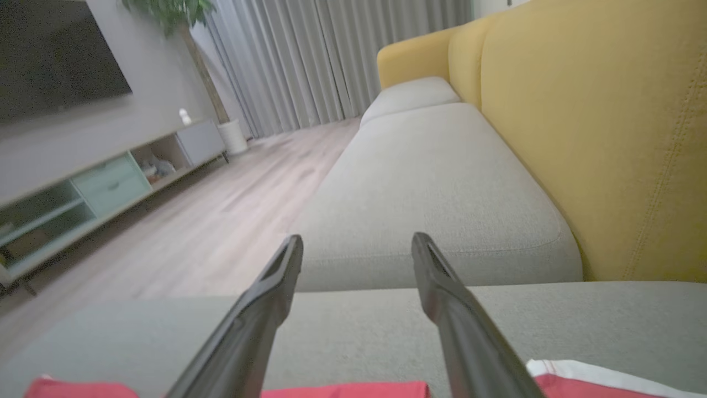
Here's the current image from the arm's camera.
A string stretched from the TV cabinet at (100, 182) to the spot at pixel (72, 205) would measure 21.3 cm.
A string stretched from the spot at pixel (619, 251) to the spot at pixel (109, 376) would measure 70.6 cm.
A string stretched from the spot at pixel (160, 246) to the spot at pixel (591, 93) would measure 188.5 cm.
A string stretched from the spot at pixel (333, 267) to the spot at pixel (286, 61) would measure 347.4 cm.
The distance between the camera and the spot at pixel (333, 267) comes out to 50.0 cm.
